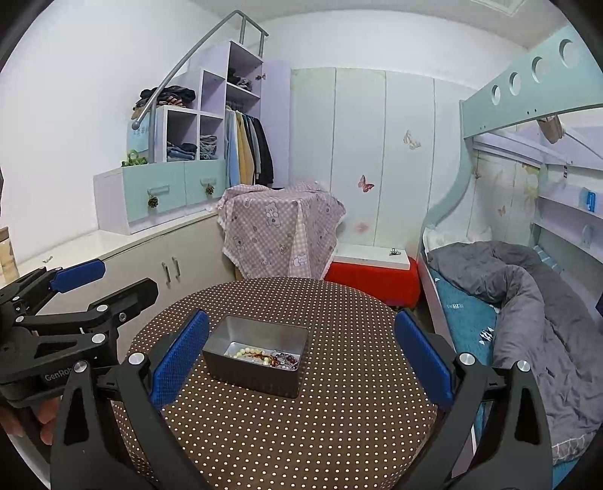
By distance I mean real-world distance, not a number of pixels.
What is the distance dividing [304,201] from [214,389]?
100.7cm

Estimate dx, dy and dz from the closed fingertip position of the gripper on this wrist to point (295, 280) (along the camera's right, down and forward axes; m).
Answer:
(-0.015, 0.054, 0.488)

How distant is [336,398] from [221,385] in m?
0.171

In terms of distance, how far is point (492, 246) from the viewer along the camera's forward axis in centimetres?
118.2

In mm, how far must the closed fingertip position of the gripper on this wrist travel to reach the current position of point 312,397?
235

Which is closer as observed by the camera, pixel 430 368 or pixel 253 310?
pixel 430 368

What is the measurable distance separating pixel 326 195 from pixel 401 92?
1005 mm

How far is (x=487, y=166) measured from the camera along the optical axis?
4.236 ft

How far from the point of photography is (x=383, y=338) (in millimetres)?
401

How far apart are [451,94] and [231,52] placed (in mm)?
1652

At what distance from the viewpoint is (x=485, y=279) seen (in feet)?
3.006

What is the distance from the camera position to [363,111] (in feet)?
4.885

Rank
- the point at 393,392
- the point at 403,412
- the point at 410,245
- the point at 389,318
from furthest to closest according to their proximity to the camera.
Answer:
1. the point at 410,245
2. the point at 389,318
3. the point at 393,392
4. the point at 403,412

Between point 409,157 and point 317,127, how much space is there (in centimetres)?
73.4

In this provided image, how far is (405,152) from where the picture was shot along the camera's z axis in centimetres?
149.8

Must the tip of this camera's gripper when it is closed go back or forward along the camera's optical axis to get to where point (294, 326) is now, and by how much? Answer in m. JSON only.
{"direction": "forward", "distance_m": 0.215}

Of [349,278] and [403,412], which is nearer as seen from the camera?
[403,412]

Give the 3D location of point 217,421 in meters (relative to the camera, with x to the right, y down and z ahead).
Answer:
(-0.110, 0.232, 0.229)

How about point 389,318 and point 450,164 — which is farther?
point 450,164

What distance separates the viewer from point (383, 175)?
160.5 cm

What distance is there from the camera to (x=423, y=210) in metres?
1.585

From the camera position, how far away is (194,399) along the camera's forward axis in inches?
10.17

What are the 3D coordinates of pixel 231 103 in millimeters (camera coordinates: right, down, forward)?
(-524, -1087, 1487)

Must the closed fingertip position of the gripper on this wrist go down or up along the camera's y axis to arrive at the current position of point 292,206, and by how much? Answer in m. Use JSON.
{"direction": "up", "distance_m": 0.234}

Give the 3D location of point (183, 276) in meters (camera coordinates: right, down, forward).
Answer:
(-0.553, 0.141, 1.002)

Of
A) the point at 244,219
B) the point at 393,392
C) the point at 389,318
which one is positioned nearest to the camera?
the point at 393,392

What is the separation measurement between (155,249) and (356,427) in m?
0.930
